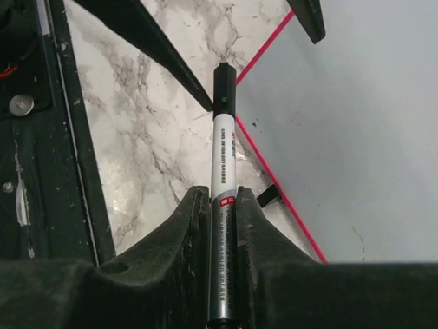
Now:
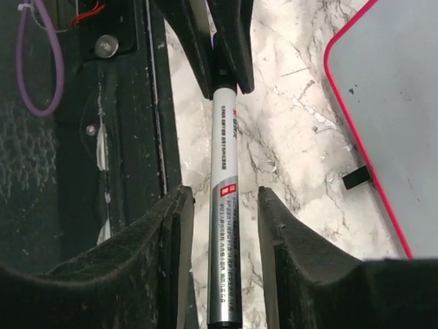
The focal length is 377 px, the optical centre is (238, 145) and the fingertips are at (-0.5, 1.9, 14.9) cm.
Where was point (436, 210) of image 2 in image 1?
[333, 209]
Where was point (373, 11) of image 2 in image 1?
[262, 59]
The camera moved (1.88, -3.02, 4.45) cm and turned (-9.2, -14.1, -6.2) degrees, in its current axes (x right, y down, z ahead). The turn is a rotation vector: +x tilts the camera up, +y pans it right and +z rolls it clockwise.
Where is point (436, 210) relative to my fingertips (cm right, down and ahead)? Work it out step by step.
In image 1: (333, 209)
Lens distortion: small
Without the rotation = (333, 209) rotated by (9.2, 14.1, 6.2) degrees = (433, 167)
Parallax in y = 167 − 210 = -43 px
Pixels from centre = 167 − 145 = 22 px
Depth = (focal length × move down − pixels from centre × move ahead) / parallax = (377 × (-3.02) − 22 × 4.45) / (-43) = (-1138.54 − 97.9) / (-43) = -1236.44 / (-43) = 28.8 cm
Right of the camera ≈ 15.3 cm
Down from the camera ≈ 5.0 cm
Offset = (right, down, depth) − fingertips = (15.3, 5.0, 28.8) − (-0.5, 1.9, 14.9) = (15.8, 3.1, 13.9) cm
Between the fingers? no
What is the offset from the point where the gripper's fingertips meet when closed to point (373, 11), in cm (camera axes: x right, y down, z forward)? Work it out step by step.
In image 1: (262, 59)
Lens distortion: small, but the parallax is too slight for a reliable depth
Depth by eye ≈ 30.4 cm
Right of the camera = (x − centre x) × depth / focal length = (373 − 238) × 30.4 / 377 = 10.9 cm
Down from the camera = (y − centre y) × depth / focal length = (11 − 145) × 30.4 / 377 = -10.8 cm
Offset = (right, down, depth) − fingertips = (10.9, -10.8, 30.4) − (-0.5, 1.9, 14.9) = (11.4, -12.7, 15.5) cm
Between the fingers? no
